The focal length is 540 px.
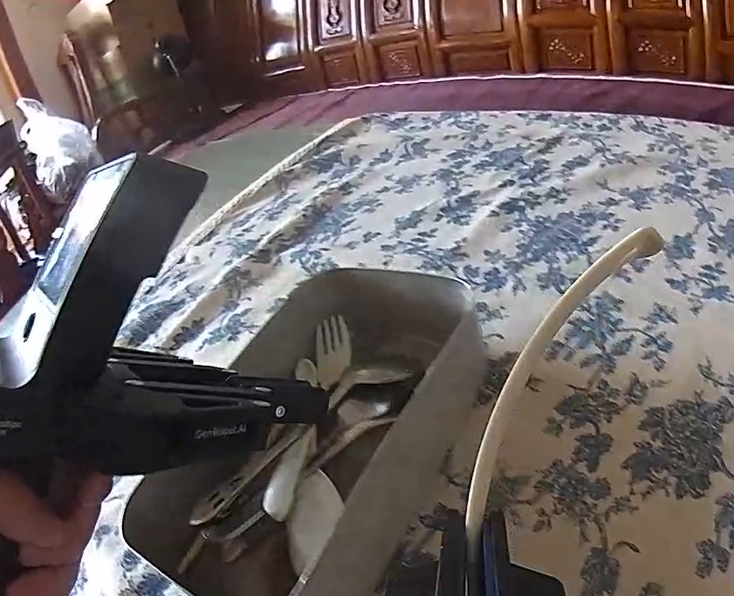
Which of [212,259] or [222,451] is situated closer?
[222,451]

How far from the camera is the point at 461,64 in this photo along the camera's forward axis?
133.7 cm

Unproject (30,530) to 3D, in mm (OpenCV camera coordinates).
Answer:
(-131, 76, 159)

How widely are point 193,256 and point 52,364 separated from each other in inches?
17.99

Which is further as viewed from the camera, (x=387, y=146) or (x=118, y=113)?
(x=118, y=113)

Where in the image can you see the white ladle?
[546,332]

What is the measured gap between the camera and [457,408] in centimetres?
27.2

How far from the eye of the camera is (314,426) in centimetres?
28.6

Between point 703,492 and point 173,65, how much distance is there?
1.96 m

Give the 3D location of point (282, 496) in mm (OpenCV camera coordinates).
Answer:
(-43, 92, 243)

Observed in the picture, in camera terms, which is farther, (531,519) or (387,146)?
(387,146)

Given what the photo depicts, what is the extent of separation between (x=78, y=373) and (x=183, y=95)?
6.213ft

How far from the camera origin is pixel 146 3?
1.70 meters

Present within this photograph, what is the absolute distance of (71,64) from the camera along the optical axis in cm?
169.6

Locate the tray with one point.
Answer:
(389, 507)

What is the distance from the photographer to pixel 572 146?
0.53 metres

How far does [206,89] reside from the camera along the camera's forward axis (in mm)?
1846

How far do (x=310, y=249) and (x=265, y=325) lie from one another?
0.596ft

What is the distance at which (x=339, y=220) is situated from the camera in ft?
1.75
